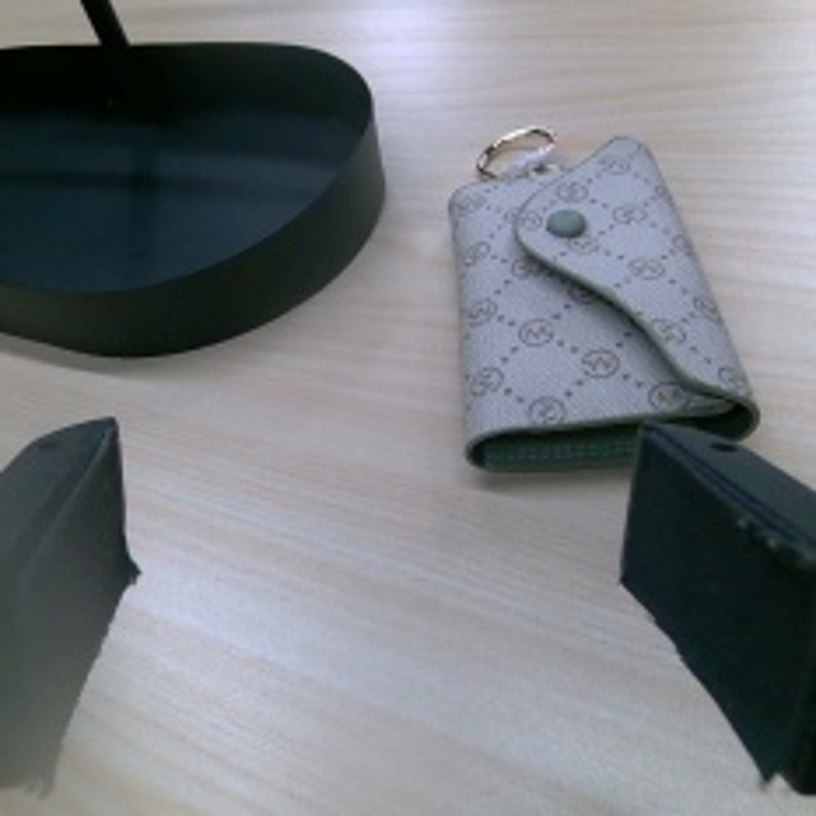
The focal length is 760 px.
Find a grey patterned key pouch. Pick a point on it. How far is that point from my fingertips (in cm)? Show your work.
Where the fingertips would meet: pixel (367, 464), depth ≈ 11.2 cm
Grey patterned key pouch: pixel (600, 355), depth ≈ 18.3 cm
Ahead = object depth − fingertip depth = 18.3 − 11.2 = 7.1 cm
Right of the fingertips ≈ 6.2 cm
Down from the fingertips ≈ -2.2 cm
Straight-line distance = √(ahead² + right² + down²) = √(7.1² + 6.2² + (-2.2)²) = 9.7 cm
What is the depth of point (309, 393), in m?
0.23
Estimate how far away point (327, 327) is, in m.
0.24
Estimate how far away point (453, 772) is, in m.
0.15
